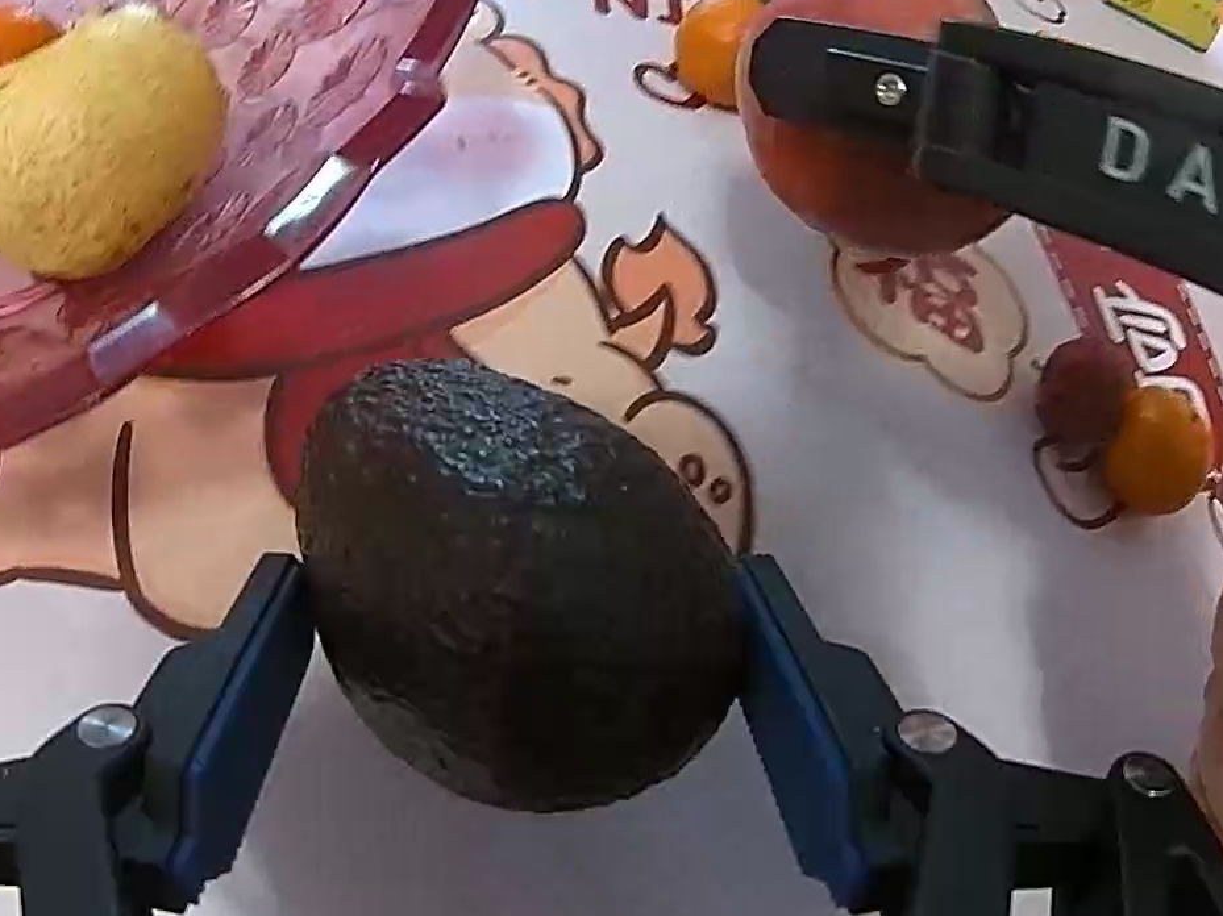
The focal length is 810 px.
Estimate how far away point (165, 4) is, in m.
0.243
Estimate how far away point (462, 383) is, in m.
0.114
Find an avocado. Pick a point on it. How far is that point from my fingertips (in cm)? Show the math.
Where the fingertips would meet: at (504, 577), depth ≈ 13.1 cm
Avocado: at (528, 616), depth ≈ 8.7 cm
Ahead = object depth - fingertip depth = 8.7 - 13.1 = -4.4 cm
Right of the fingertips ≈ 0.3 cm
Down from the fingertips ≈ -0.7 cm
Distance = √(ahead² + right² + down²) = √((-4.4)² + 0.3² + (-0.7)²) = 4.5 cm
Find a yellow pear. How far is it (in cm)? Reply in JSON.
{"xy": [90, 141], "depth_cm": 15.5}
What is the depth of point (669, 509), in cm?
9.9
